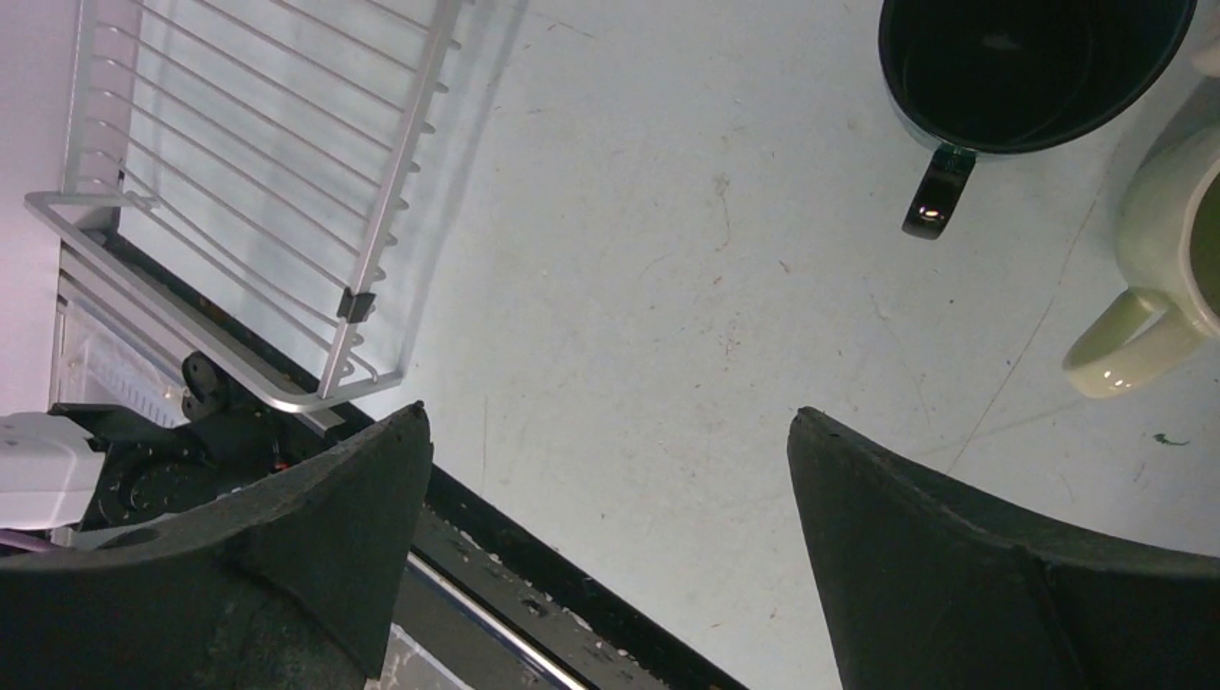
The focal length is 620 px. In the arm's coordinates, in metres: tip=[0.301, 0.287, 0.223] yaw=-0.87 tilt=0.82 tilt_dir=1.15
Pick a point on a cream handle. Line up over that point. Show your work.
Cream handle: at (1111, 362)
Going straight down, the gripper lands at: (774, 314)
Gap right in the image: about 0.132 m
Gap up in the image: about -0.002 m
Image right, in the arm's axes = (cos(yaw), sin(yaw)) = (cos(-0.87), sin(-0.87)) = (0.645, -0.764)
Image up, in the arm's axes = (-sin(yaw), cos(yaw)) = (0.764, 0.645)
Move = gap right * image right + gap up * image up = 0.132 * (0.645, -0.764) + (-0.002) * (0.764, 0.645) = (0.084, -0.102) m
New position = tip + move = (0.301, 0.287) + (0.084, -0.102) = (0.385, 0.185) m
Distance to move = sqrt(0.084^2 + (-0.102)^2) = 0.132 m
Lined up already (within 0.02 m)? 0.132 >= 0.02, so no
